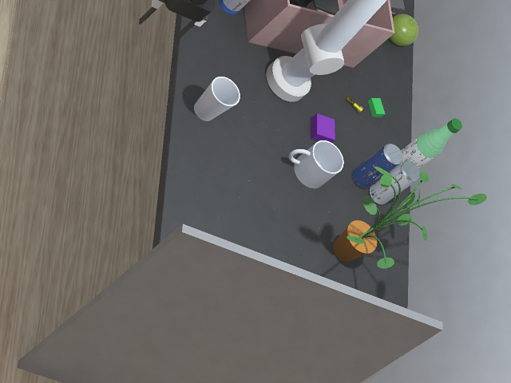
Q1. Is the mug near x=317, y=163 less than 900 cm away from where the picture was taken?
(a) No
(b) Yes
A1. (b) Yes

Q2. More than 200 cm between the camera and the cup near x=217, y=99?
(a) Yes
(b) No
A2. (a) Yes

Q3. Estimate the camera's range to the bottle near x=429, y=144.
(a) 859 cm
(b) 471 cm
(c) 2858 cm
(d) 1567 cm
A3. (b) 471 cm

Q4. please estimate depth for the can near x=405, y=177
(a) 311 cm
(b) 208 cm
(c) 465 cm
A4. (c) 465 cm

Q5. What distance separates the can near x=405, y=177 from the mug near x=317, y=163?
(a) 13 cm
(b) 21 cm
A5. (b) 21 cm

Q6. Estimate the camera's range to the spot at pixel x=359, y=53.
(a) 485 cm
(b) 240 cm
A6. (a) 485 cm

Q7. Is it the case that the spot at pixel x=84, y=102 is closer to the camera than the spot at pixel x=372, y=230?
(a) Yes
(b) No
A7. (b) No

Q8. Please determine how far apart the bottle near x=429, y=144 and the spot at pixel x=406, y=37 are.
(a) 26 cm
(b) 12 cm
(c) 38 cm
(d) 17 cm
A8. (c) 38 cm

